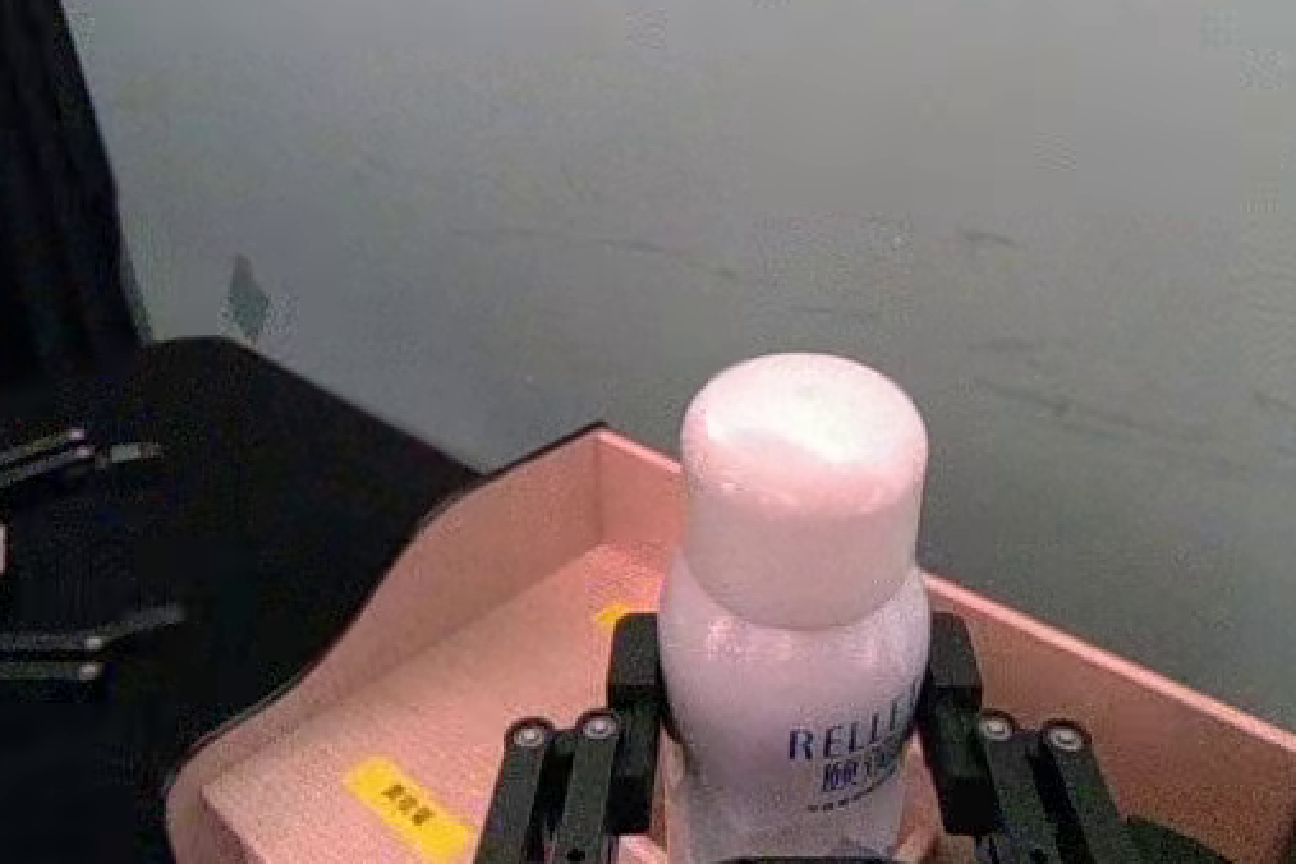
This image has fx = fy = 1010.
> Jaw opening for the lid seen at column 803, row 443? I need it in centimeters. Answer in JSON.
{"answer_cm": 3.0}
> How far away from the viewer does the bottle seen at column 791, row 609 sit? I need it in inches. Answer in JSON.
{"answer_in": 5.2}
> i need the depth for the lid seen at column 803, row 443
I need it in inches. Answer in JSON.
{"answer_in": 5.0}
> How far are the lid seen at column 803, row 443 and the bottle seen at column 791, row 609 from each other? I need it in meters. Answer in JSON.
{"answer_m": 0.023}
